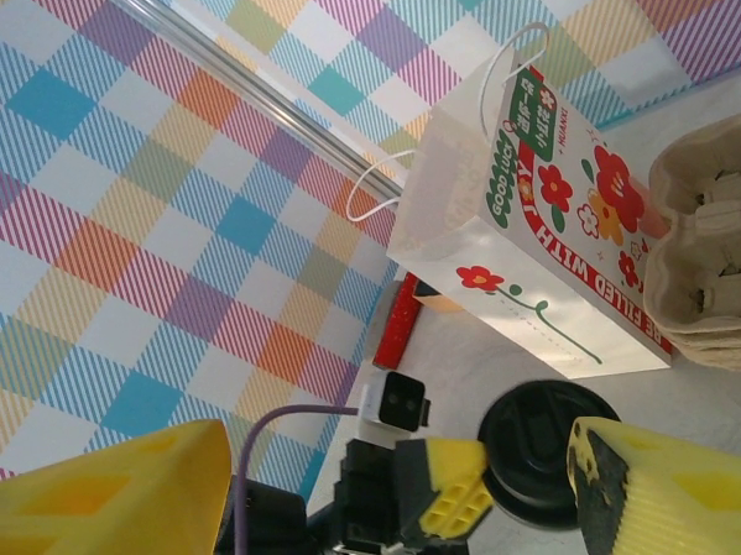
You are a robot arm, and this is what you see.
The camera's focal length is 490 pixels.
If a vertical line through the gripper splits the frame and I delete the piece holding the black lid, is it the left or right piece that gets deleted? -> right
Would the black lid appear on the right or left if this photo were shown mirrored? -> left
